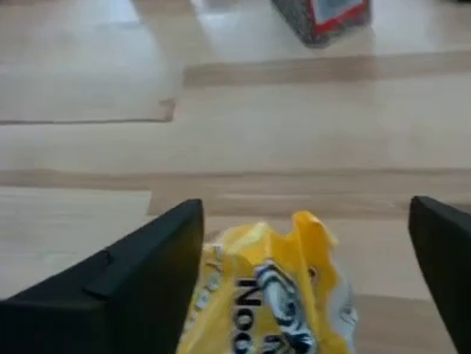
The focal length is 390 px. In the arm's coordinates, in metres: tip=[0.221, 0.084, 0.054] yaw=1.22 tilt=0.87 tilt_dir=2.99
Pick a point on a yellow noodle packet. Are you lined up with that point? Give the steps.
Yellow noodle packet: at (275, 291)
Spot straight below the gripper: (319, 221)
Offset right in the image ~ -0.012 m
Offset up in the image ~ -0.019 m
Image right, in the arm's axes = (cos(yaw), sin(yaw)) = (cos(1.22), sin(1.22)) = (0.344, 0.939)
Image up, in the arm's axes = (-sin(yaw), cos(yaw)) = (-0.939, 0.344)
Move = offset right * image right + offset up * image up = -0.012 * (0.344, 0.939) + (-0.019) * (-0.939, 0.344) = (0.014, -0.018) m
New position = tip + move = (0.221, 0.084) + (0.014, -0.018) = (0.235, 0.066) m
Length of the move = sqrt(0.014**2 + (-0.018)**2) = 0.023 m
Lined up (within 0.02 m)? 0.023 >= 0.02, so no
